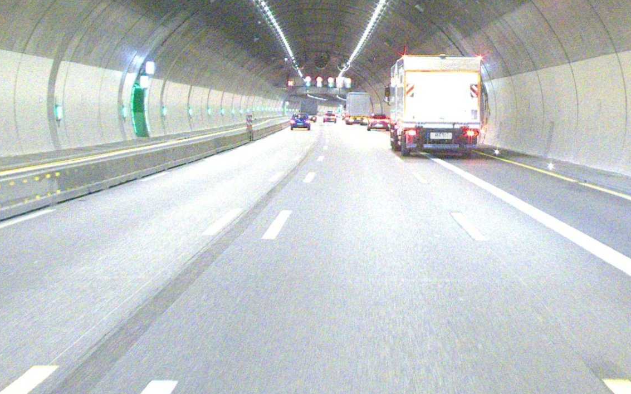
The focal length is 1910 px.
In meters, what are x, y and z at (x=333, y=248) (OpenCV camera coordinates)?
(0.20, 0.56, 20.88)

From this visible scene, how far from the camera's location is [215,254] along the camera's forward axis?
781 inches

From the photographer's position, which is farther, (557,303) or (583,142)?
(583,142)

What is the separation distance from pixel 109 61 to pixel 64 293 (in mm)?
57828

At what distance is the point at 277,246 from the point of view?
21049 millimetres

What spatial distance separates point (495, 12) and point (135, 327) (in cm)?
6145

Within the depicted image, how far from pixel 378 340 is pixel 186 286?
3.94 m

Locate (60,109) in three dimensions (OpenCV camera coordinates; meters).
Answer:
(-8.33, -2.83, 62.65)

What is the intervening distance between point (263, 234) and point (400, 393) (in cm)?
1276

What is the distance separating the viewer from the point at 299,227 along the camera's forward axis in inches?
955

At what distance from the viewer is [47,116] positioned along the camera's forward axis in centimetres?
6006

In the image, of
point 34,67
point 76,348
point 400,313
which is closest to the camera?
point 76,348

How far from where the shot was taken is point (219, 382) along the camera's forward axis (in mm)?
10661

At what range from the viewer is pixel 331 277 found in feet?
56.8

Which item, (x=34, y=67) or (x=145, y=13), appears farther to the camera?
(x=145, y=13)

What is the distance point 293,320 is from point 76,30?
161ft

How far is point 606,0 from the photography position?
46924 millimetres

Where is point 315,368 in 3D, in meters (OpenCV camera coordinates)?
(0.00, 1.01, 11.33)

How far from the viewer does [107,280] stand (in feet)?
55.6

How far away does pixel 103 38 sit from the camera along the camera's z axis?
6910 cm

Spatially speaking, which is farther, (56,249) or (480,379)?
(56,249)

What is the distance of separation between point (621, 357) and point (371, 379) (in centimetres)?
181

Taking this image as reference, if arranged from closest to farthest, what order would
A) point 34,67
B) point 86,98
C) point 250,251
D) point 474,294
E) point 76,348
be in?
point 76,348 < point 474,294 < point 250,251 < point 34,67 < point 86,98
